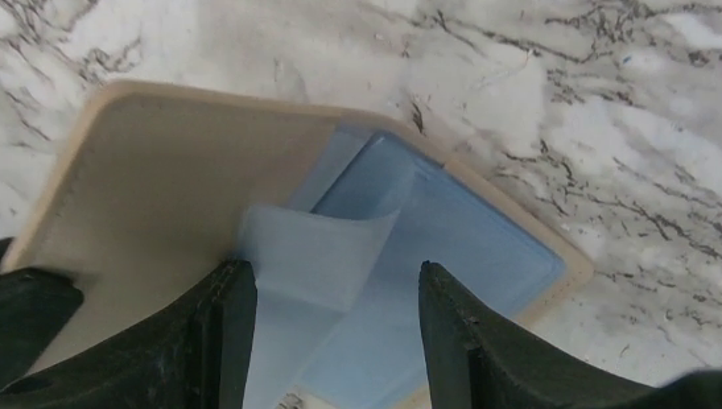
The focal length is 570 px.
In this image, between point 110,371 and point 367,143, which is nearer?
point 110,371

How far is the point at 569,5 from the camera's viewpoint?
0.504ft

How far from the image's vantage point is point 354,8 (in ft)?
0.577

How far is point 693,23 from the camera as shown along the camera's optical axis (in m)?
0.144

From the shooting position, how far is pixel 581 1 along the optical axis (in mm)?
152

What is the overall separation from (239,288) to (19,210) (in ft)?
0.615

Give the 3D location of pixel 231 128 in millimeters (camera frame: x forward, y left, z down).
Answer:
(106, 24, -14)

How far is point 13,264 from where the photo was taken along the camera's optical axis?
98 millimetres

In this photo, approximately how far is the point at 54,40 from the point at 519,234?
192 millimetres

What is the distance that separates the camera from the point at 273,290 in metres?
0.156

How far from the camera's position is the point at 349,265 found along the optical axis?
0.162 m

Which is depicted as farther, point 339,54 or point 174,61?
point 174,61

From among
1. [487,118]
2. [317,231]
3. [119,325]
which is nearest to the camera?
[119,325]

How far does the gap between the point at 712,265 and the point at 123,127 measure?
0.154 metres

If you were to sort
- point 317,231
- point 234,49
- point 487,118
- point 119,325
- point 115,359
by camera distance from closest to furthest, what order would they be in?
point 115,359 → point 119,325 → point 317,231 → point 487,118 → point 234,49

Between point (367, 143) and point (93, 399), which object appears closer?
point (93, 399)

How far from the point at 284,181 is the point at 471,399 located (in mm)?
69

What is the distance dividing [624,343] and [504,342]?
104 millimetres

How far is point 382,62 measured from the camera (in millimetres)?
177

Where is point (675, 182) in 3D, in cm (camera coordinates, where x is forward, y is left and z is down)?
(15.6, -8.6, -0.6)

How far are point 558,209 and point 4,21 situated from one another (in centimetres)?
22.8

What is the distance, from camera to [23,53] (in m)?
0.233

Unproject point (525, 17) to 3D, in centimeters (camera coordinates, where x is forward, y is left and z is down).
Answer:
(15.8, -4.6, -5.2)
